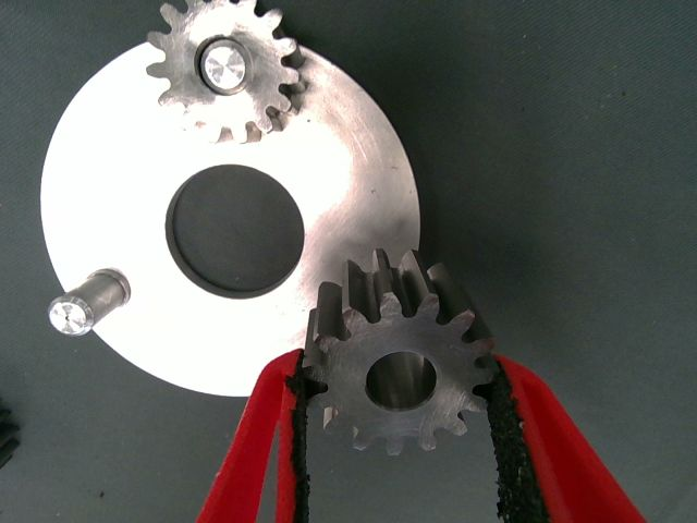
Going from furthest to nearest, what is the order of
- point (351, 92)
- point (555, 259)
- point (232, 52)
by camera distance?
point (555, 259) → point (351, 92) → point (232, 52)

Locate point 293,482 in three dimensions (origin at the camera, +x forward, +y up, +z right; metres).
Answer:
(0.068, -0.035, -0.010)

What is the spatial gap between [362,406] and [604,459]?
17.2 cm

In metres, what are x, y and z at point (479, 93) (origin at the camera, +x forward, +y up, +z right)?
(0.149, 0.061, 0.044)

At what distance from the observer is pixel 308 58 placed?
0.442ft

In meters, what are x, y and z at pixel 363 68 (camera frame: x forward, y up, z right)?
(0.143, 0.067, 0.002)

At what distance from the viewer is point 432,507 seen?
0.203 metres

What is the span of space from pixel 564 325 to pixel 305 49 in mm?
148

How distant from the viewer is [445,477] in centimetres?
19.9

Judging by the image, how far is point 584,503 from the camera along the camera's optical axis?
6.4 cm

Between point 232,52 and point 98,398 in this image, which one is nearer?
point 232,52

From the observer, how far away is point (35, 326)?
16.3cm

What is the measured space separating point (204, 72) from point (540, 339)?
161 mm

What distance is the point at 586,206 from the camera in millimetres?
164

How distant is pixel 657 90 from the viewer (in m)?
0.153

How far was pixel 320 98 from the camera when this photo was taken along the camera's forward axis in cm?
13.9

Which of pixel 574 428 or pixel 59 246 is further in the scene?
pixel 59 246

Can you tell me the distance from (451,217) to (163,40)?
109 millimetres

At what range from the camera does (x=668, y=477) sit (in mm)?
206

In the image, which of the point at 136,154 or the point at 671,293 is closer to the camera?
the point at 136,154

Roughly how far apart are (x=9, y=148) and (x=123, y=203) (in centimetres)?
4.3

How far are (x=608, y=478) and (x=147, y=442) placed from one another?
179mm

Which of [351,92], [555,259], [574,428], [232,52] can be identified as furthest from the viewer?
[555,259]
